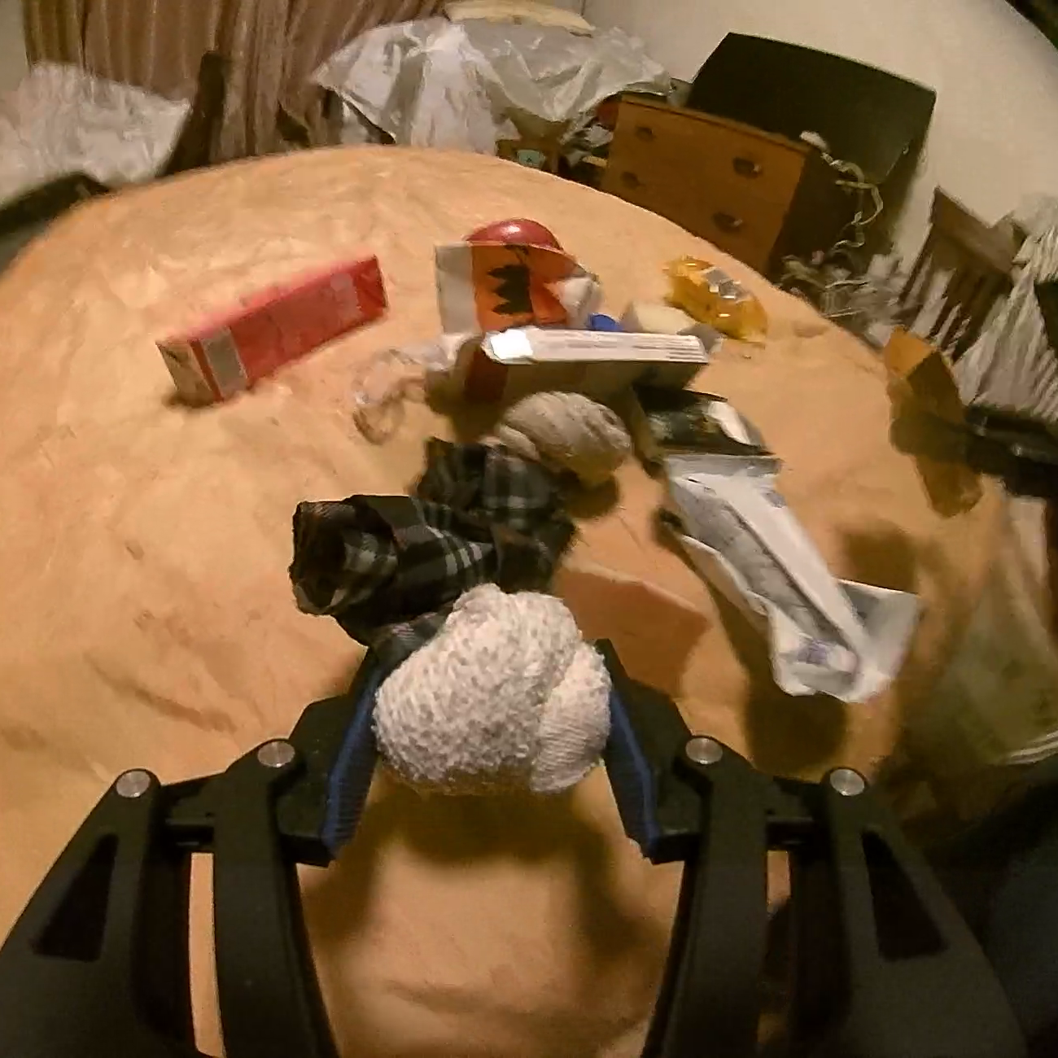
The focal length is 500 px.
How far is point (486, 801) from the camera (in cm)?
12.4
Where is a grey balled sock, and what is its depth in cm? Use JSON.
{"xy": [568, 430], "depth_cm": 19.3}
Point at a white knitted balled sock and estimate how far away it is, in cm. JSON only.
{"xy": [495, 708], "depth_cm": 8.5}
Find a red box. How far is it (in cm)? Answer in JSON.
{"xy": [275, 325], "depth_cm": 21.6}
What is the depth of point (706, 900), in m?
0.045
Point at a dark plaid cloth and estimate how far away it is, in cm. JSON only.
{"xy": [422, 554], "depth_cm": 10.7}
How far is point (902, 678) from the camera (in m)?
0.170
